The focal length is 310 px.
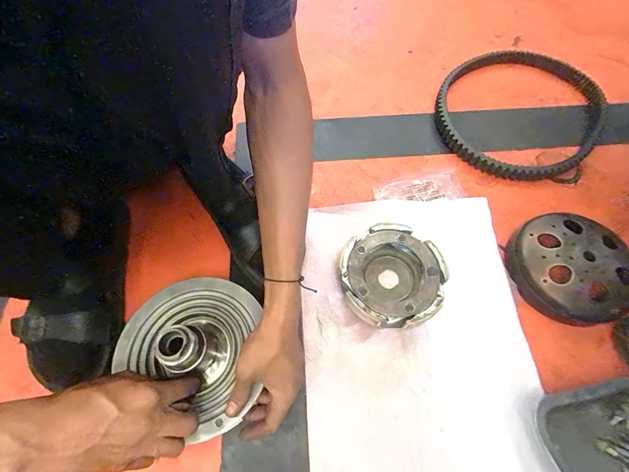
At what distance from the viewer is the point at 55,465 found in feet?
0.778

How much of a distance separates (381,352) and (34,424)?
0.341 m

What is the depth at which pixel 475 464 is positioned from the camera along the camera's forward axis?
34.6 centimetres

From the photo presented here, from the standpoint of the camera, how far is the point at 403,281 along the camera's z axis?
443 mm

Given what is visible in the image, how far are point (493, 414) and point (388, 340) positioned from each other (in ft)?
0.461

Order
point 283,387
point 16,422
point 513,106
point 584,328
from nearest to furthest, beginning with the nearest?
1. point 16,422
2. point 283,387
3. point 584,328
4. point 513,106

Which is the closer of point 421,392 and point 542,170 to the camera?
point 421,392

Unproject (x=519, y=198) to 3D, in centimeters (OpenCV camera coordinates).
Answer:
(34.4, -6.3, 52.1)

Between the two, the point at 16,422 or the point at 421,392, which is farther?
the point at 421,392

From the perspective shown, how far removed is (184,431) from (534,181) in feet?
2.027

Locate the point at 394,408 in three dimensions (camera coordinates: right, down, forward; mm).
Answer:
(95, 207, 373)

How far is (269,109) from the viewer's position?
0.290m

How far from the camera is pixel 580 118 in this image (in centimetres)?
62.8

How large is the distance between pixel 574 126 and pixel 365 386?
679 mm

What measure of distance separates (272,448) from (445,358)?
0.774 feet

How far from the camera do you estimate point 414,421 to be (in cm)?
36.6

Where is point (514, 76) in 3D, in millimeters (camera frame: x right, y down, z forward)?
(422, -336, 655)

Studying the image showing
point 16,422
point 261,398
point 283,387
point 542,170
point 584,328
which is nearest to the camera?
point 16,422

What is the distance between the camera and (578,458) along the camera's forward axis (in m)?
0.339

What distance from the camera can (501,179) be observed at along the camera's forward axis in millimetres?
530

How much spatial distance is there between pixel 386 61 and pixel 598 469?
0.736 metres

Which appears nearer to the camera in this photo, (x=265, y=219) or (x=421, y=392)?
(x=265, y=219)

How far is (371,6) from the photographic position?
2.628ft
